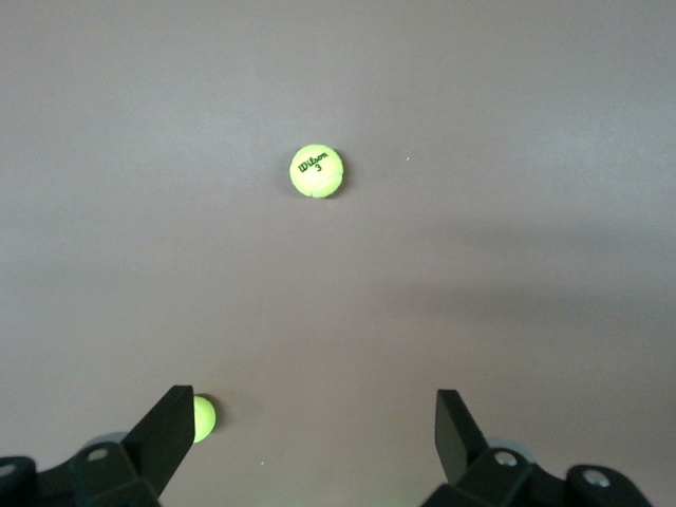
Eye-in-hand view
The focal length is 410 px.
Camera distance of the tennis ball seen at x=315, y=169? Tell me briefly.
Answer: Depth: 51.0 cm.
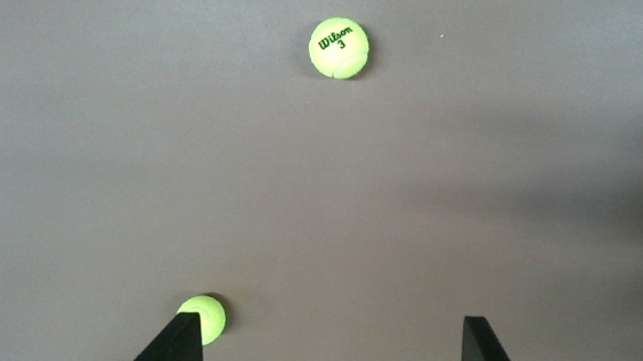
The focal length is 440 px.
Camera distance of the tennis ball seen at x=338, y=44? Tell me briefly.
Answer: Depth: 48.6 cm.
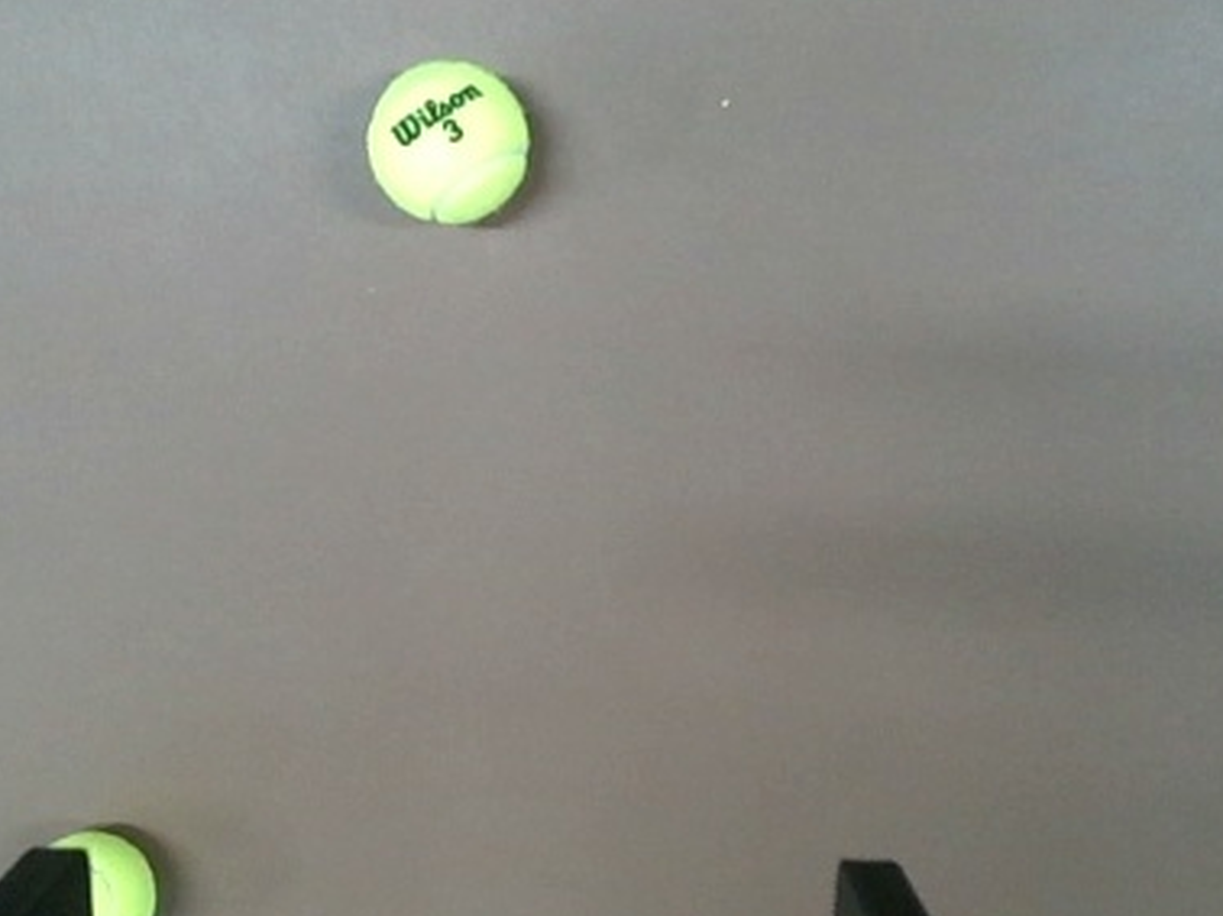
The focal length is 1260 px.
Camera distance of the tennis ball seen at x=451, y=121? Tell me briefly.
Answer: Depth: 51.5 cm.
